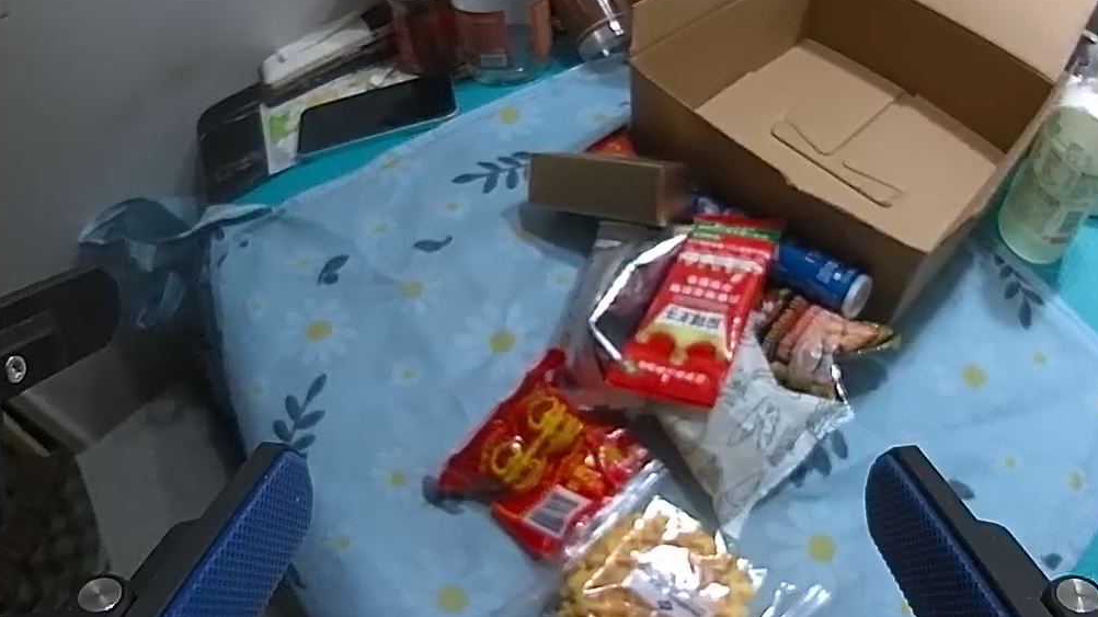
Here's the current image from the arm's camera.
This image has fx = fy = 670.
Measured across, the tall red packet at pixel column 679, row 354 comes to 5.2 centimetres.
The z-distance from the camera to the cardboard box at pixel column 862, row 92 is 53.3 centimetres.
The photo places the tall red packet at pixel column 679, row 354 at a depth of 34.2 centimetres.
